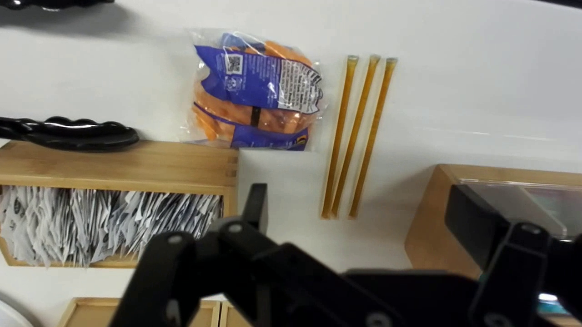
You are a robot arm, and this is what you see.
If I'm looking through this camera, how far away is point x=202, y=52?
1. 46.8 centimeters
2. 97.3 centimeters
3. 22.5 centimeters
4. 202.3 centimeters
Answer: 3
Which one's further back, point x=445, y=58 or point x=360, y=158?
1. point x=445, y=58
2. point x=360, y=158
Answer: 2
How far from point x=402, y=193 is the white counter @ x=459, y=99?
1. 5.3 centimeters
2. 10.4 centimeters
Answer: 2
Camera-wise, point x=402, y=193 or the white counter @ x=459, y=99, which is closer?
1. point x=402, y=193
2. the white counter @ x=459, y=99
Answer: 2
Distance, point x=57, y=68 to point x=445, y=58?
1. 29.4 centimeters
2. 64.2 centimeters
3. 13.4 centimeters
Answer: 1
